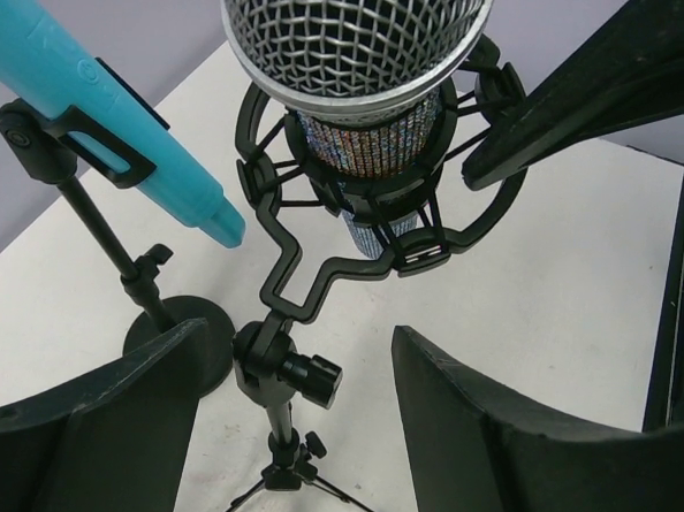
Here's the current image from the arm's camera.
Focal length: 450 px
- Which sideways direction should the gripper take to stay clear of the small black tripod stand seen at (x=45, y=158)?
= right
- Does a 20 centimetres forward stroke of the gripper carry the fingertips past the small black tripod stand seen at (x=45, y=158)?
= yes
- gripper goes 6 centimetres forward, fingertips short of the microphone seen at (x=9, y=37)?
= yes
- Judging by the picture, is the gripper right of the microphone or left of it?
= right
